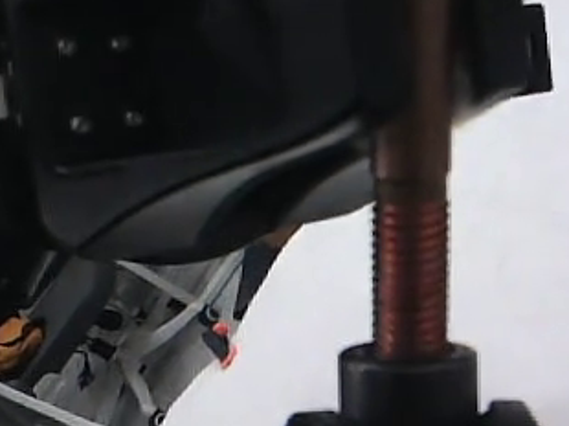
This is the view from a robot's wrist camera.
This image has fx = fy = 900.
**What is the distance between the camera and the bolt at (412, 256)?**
About 10.5 cm.

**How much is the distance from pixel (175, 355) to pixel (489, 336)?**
About 284.2 cm.

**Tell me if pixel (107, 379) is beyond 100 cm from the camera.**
Yes.

